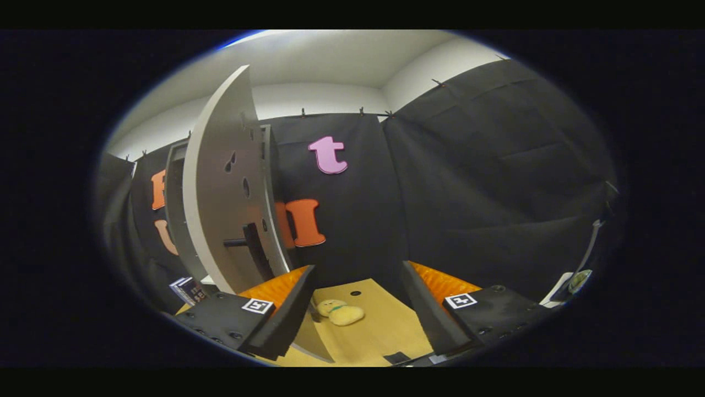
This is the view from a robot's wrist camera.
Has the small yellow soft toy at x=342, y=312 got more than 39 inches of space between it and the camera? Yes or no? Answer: No.
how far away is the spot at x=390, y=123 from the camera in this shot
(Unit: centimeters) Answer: 103
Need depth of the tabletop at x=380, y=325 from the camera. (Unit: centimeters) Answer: 58
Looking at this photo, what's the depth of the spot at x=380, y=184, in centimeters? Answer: 100
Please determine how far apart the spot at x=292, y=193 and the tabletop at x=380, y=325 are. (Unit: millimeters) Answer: 818
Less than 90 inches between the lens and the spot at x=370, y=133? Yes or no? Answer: Yes.
